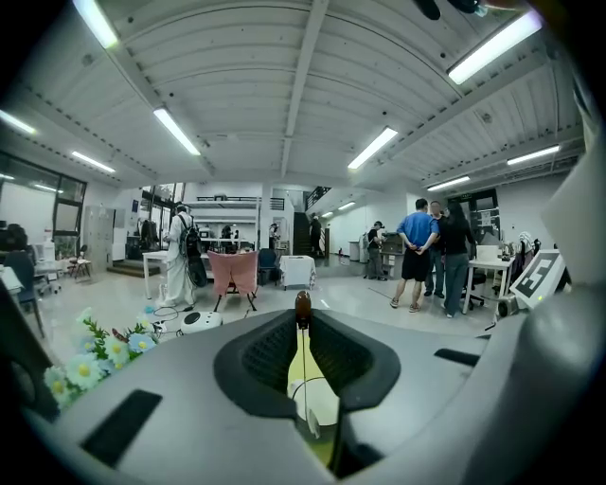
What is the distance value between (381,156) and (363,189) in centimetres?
170.5

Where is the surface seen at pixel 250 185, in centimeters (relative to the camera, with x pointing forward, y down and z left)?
(562.6, -233.7, 214.6)

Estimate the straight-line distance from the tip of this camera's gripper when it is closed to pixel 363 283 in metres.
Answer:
3.85

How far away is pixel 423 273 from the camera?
1.79 metres

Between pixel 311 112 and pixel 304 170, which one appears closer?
pixel 311 112

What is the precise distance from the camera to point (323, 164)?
11.205 feet

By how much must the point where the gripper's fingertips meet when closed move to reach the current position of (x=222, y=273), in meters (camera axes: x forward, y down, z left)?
(1.589, 0.364, 1.021)

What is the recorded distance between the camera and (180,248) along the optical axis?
177.3 centimetres

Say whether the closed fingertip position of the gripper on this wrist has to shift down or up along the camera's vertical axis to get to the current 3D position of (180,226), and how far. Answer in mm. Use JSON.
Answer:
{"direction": "up", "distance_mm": 258}

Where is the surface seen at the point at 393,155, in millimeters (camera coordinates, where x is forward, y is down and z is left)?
(2432, -1763, -1894)

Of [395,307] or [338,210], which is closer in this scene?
[395,307]

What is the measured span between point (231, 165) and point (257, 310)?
354.1cm

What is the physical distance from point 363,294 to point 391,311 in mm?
818

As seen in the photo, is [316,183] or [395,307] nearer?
[395,307]

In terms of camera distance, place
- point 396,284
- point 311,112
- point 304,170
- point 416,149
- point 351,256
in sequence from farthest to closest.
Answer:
point 351,256, point 304,170, point 396,284, point 416,149, point 311,112

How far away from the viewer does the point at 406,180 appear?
364.6 cm

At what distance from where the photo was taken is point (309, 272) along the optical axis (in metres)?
2.94

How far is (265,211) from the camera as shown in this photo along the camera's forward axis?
3.78 m

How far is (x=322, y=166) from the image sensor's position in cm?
351.9

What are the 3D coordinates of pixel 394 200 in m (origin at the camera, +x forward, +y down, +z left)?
(4.072, -1.304, -2.967)

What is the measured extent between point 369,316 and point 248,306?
5.945 feet

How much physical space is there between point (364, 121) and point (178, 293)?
13.128ft

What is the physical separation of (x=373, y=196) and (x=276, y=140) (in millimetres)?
4144

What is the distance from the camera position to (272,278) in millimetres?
3548

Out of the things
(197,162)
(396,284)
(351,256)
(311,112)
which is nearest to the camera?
(311,112)

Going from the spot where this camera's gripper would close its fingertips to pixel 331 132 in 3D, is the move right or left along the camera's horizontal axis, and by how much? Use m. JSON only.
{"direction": "right", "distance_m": 0.536}

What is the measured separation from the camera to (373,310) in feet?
6.52
